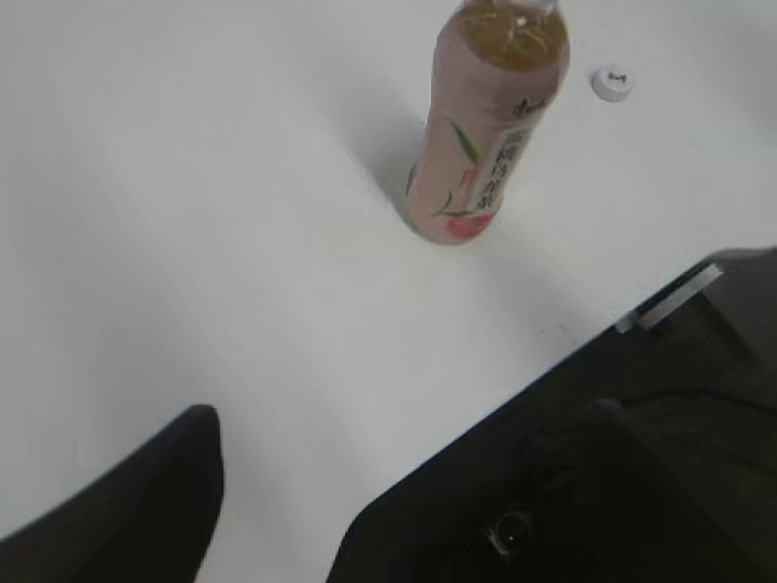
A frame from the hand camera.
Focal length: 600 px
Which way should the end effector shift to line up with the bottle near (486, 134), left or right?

Right.

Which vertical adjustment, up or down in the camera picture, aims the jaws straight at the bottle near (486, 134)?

Up.

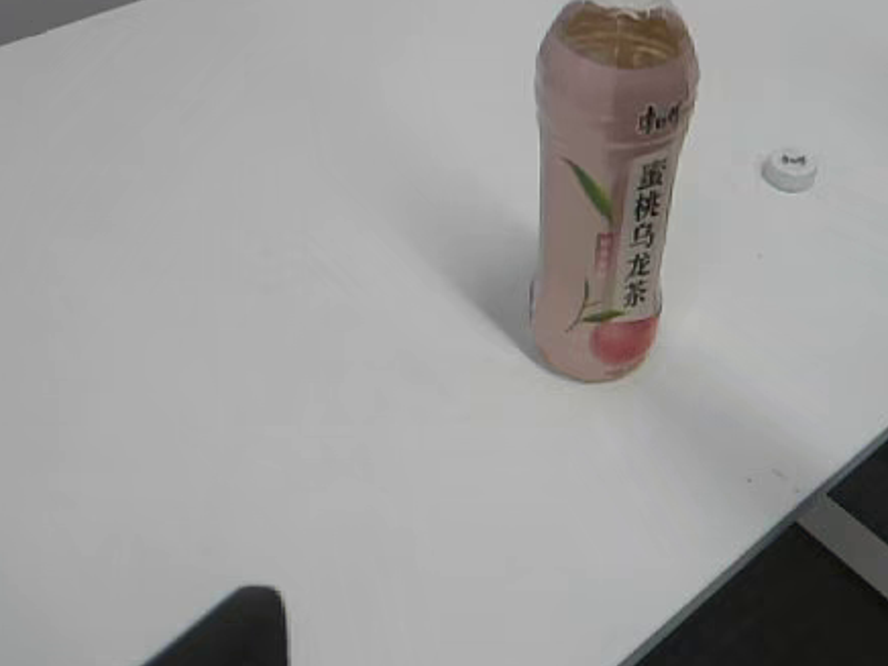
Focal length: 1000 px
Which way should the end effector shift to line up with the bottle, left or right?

Right.

